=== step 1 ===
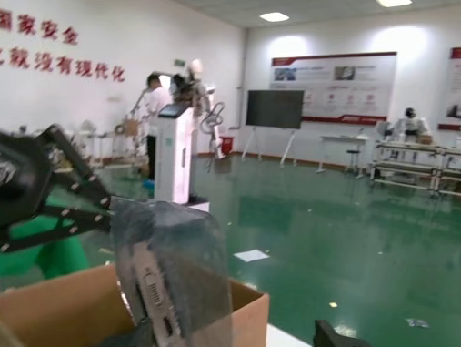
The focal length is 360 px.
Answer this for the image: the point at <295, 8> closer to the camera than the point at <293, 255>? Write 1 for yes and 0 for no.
0
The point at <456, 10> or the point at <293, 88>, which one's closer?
It's the point at <456, 10>.
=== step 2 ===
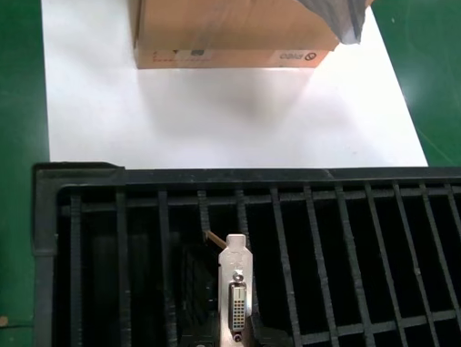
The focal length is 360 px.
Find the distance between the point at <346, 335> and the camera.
0.35 metres from the camera.
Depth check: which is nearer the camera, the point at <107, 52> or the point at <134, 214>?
The point at <134, 214>, by the look of it.
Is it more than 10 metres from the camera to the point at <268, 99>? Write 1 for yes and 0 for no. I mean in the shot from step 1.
0
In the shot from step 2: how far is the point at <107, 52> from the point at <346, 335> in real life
It's about 0.48 metres.
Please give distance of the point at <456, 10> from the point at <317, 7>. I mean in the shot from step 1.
approx 2.07 metres
